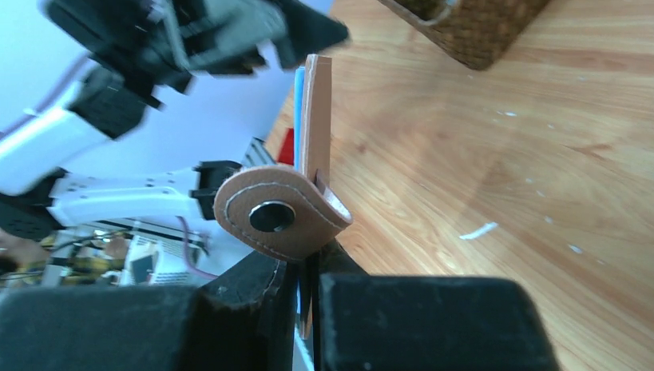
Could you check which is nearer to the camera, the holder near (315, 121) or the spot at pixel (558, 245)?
The holder near (315, 121) sits closer.
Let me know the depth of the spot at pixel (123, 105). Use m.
Around 0.334 m.
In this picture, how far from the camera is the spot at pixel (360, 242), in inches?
Estimated at 16.0 in.
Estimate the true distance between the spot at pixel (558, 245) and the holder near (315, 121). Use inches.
Approximately 8.7 in.
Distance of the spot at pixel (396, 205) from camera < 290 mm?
no
